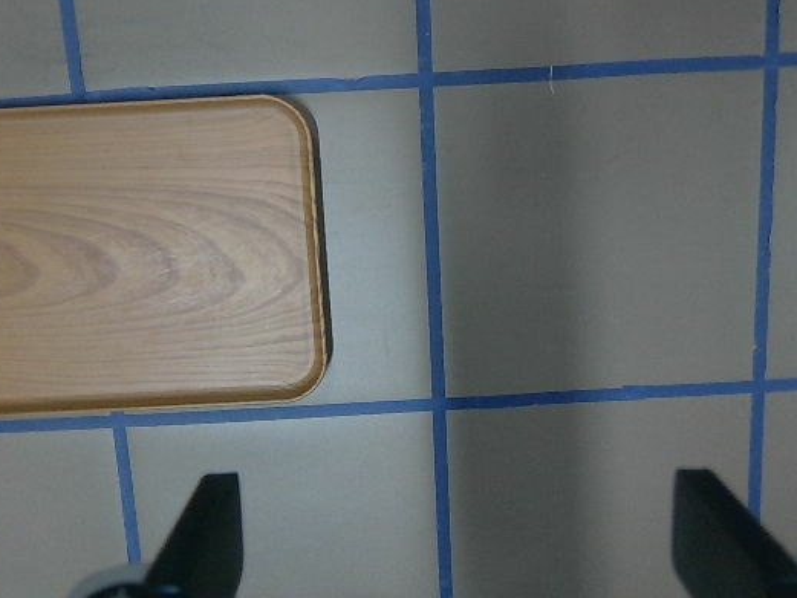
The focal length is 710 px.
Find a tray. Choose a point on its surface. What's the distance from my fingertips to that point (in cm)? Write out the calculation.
Where the fingertips would meet: pixel (452, 487), depth ≈ 16.0 cm
Tray: pixel (110, 253), depth ≈ 51.3 cm
Forward = object depth - fingertip depth = 51.3 - 16.0 = 35.3 cm
Right of the fingertips ≈ -22.1 cm
Down from the fingertips ≈ -4.1 cm
Straight-line distance = √(forward² + right² + down²) = √(35.3² + (-22.1)² + (-4.1)²) = 41.8 cm
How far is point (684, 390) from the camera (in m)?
0.534
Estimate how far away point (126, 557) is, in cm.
55.4
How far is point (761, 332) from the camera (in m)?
0.527
